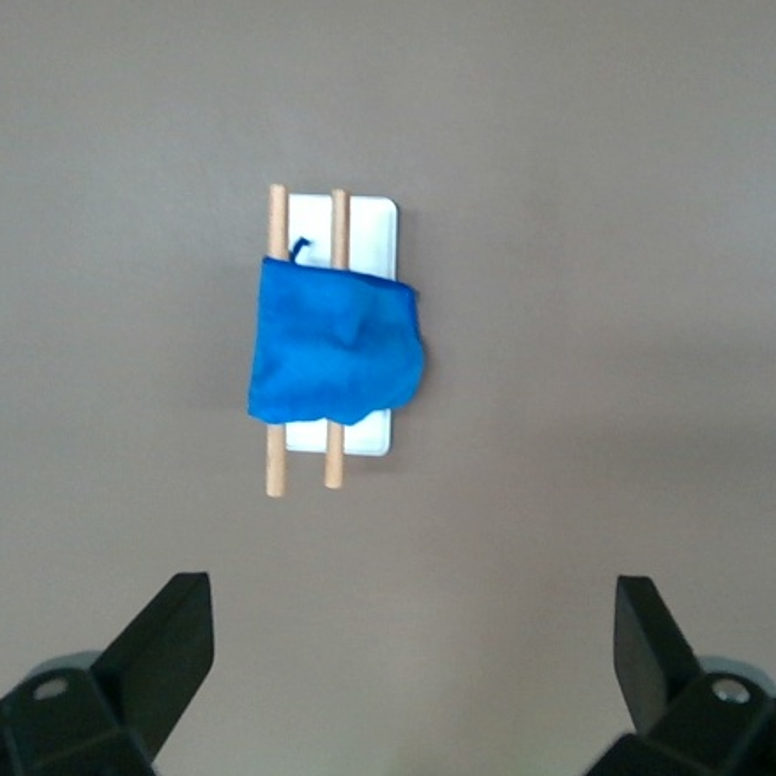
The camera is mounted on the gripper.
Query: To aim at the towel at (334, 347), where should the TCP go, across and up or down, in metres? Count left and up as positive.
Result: +0.085, +0.039
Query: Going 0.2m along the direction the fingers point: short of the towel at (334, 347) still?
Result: yes
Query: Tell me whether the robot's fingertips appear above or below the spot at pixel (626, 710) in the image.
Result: above
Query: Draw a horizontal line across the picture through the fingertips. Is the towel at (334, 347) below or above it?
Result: above
